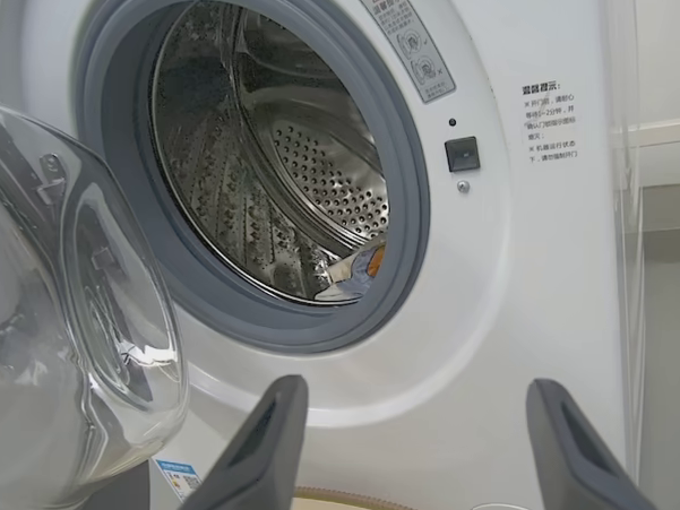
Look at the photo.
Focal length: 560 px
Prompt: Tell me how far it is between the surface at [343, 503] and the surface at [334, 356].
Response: 15.3 cm

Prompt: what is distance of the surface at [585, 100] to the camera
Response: 30.0 cm

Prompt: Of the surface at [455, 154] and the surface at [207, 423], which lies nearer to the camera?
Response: the surface at [455, 154]

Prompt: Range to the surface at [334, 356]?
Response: 50.4 cm

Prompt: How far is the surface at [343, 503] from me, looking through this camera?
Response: 52.8 cm

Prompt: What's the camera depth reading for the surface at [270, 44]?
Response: 69.7 cm

